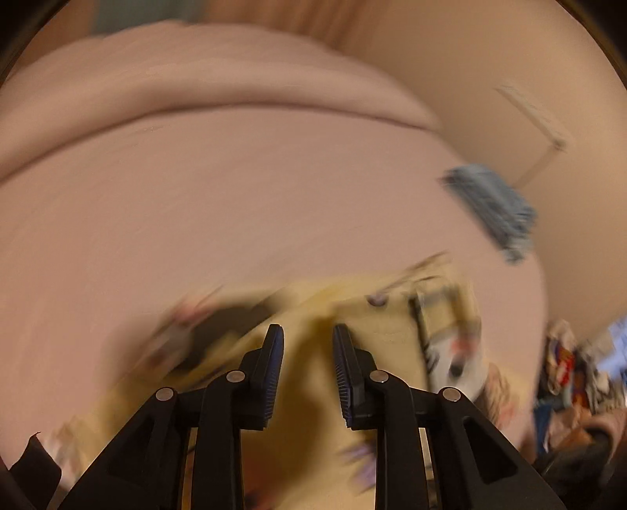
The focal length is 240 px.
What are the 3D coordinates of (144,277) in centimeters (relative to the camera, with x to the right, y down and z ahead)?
(-9.5, 0.5, 11.3)

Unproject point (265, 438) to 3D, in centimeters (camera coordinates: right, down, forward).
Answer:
(-2.2, 8.1, 9.3)

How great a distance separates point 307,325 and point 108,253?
0.131 meters

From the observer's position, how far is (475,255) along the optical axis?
0.809 feet

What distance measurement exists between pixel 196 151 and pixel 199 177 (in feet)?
0.137

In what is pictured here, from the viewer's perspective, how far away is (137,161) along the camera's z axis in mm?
155

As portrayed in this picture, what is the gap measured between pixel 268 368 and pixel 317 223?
120 mm

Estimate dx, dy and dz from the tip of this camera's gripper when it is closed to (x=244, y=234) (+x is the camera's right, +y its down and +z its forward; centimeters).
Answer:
(-4.4, -5.6, 2.1)

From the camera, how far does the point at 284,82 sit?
292 mm

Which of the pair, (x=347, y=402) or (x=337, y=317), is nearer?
(x=347, y=402)

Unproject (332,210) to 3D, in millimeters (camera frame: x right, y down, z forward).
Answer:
(16, -46, 192)

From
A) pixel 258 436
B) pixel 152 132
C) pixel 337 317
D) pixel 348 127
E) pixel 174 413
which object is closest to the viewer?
pixel 174 413

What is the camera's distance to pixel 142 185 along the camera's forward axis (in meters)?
0.143

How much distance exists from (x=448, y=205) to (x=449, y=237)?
0.075m

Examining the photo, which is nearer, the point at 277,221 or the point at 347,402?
the point at 347,402

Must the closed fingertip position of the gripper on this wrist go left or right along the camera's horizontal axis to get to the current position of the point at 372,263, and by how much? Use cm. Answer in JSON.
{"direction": "right", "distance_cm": 4.5}

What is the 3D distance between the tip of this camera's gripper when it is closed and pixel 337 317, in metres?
0.016

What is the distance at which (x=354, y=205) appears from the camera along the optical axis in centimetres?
20.7

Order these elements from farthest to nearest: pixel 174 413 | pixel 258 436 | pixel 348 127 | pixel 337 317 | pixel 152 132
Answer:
pixel 348 127 > pixel 152 132 > pixel 337 317 > pixel 258 436 > pixel 174 413

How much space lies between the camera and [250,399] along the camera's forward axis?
2.80 inches

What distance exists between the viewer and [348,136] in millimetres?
290

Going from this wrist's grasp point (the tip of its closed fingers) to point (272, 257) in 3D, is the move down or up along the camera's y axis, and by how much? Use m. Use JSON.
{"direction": "up", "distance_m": 0.041}

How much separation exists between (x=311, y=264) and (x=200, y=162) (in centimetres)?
13.0

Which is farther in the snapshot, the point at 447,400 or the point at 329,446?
the point at 329,446

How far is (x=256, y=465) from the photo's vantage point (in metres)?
0.084

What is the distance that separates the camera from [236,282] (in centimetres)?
13.1

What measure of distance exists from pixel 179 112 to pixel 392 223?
0.280m
